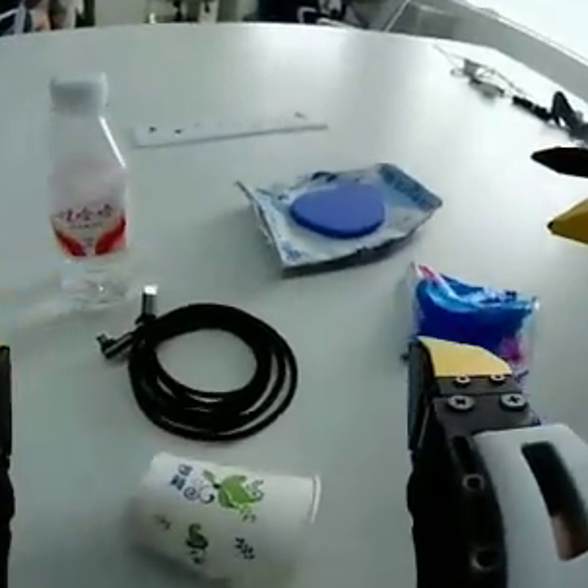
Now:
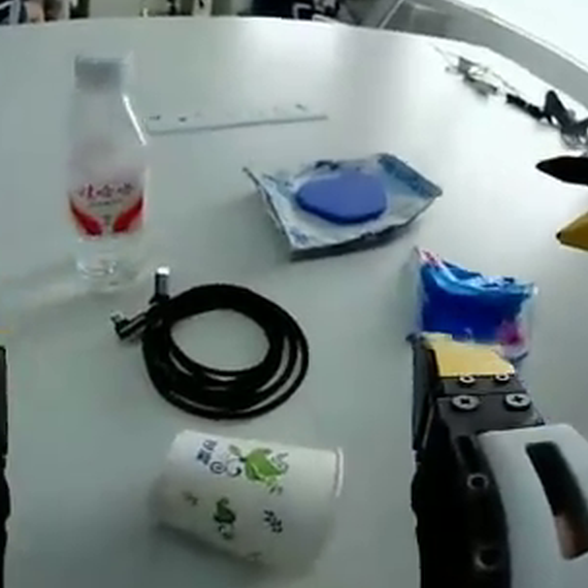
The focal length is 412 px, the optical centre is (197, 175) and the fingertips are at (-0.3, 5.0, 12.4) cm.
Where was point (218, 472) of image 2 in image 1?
[191, 498]
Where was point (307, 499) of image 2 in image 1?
[281, 526]
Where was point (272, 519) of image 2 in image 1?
[244, 546]
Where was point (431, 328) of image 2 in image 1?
[428, 335]
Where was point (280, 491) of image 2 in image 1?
[253, 519]
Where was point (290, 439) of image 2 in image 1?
[269, 464]
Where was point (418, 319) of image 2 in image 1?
[414, 334]
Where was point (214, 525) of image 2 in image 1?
[186, 549]
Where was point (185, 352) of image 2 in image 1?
[169, 373]
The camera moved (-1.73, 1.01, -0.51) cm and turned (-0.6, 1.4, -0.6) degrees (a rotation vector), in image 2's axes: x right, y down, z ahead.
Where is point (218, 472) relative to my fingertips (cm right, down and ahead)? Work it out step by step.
Same point in image 1: (191, 498)
Lens distortion: too large to triangulate
Estimated depth ≈ 15.1 cm
Right of the camera ≈ 0.9 cm
Down from the camera ≈ 13.4 cm
Offset = (right, down, depth) − fingertips = (0.9, 13.4, 15.1) − (-0.3, 5.0, 12.4) = (1.2, 8.4, 2.7) cm
Would the fingertips close on that exact spot? no
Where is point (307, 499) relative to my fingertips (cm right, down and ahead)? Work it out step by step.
Same point in image 1: (281, 526)
Lens distortion: too large to triangulate
Estimated depth ≈ 13.5 cm
Right of the camera ≈ 4.8 cm
Down from the camera ≈ 14.3 cm
Offset = (right, down, depth) − fingertips = (4.8, 14.3, 13.5) − (-0.3, 5.0, 12.4) = (5.1, 9.3, 1.1) cm
Would the fingertips close on that exact spot? no
